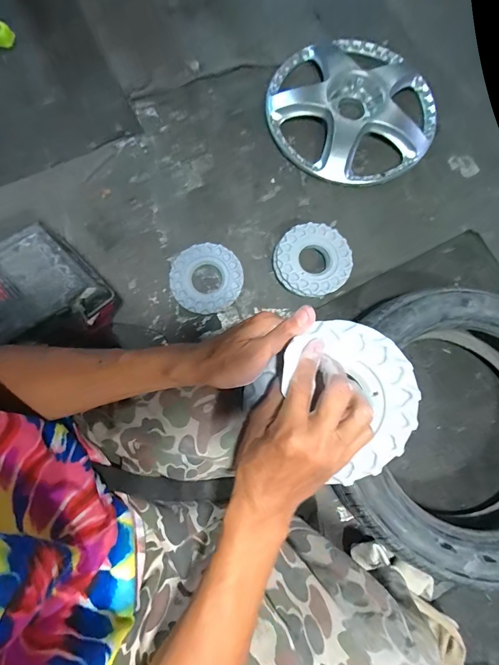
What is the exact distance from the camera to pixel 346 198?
0.872 m

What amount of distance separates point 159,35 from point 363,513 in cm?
114.8

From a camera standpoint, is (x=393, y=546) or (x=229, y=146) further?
(x=229, y=146)

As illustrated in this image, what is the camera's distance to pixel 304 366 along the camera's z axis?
12.05 inches

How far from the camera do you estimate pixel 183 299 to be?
0.801 metres

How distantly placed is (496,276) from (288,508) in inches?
33.65

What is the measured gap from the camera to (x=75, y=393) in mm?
349

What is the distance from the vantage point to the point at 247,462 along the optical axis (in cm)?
30.0

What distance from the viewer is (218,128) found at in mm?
910

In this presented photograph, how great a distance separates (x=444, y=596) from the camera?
678 millimetres

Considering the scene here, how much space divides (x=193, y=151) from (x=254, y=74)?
0.945ft

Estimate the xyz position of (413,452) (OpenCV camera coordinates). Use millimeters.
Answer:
(344, 251, 732)

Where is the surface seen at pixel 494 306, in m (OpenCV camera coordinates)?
(0.459, -0.049, 0.655)

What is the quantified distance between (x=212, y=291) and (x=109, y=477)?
1.670 ft

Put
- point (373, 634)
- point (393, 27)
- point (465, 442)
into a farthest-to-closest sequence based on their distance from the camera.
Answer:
1. point (393, 27)
2. point (465, 442)
3. point (373, 634)

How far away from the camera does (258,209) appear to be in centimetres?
86.3

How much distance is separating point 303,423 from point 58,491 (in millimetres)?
241

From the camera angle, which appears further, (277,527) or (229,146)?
(229,146)

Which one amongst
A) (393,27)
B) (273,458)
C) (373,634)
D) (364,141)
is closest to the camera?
(273,458)

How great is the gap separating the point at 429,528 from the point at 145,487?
46.1cm

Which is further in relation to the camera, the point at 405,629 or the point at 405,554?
the point at 405,554

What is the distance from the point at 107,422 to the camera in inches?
14.32

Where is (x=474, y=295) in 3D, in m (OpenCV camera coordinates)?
(0.427, -0.070, 0.662)
